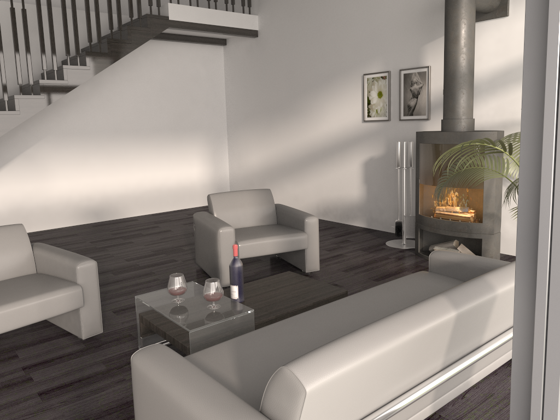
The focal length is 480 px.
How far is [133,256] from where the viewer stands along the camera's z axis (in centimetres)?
517

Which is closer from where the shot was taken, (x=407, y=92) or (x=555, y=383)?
(x=555, y=383)

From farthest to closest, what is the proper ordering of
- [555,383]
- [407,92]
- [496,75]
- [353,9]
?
[353,9], [407,92], [496,75], [555,383]

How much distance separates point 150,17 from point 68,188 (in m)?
2.62

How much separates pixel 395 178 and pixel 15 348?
4230mm

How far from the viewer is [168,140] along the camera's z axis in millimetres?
7744

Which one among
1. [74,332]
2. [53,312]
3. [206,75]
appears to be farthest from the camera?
[206,75]

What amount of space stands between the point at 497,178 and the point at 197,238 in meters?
2.75

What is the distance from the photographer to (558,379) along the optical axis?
1.32 metres

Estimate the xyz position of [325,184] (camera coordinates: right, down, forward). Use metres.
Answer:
(0.62, -0.09, 6.70)

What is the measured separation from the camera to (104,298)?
12.9ft

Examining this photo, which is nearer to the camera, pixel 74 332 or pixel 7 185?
pixel 74 332

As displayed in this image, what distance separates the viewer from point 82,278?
120 inches

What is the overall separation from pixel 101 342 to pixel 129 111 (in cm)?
483

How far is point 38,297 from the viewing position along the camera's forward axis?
281 cm

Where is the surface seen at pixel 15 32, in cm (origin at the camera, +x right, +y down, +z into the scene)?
(-294, -176, 538)

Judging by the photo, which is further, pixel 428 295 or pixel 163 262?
pixel 163 262

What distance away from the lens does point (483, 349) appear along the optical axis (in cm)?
198

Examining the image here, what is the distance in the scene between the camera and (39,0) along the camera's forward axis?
5.51 metres

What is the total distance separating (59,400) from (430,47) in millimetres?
4681

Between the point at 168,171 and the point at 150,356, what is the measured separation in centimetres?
624

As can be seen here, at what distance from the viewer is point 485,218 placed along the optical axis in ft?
14.1

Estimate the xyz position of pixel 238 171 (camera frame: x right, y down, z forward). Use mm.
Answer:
(-717, -339, 8306)
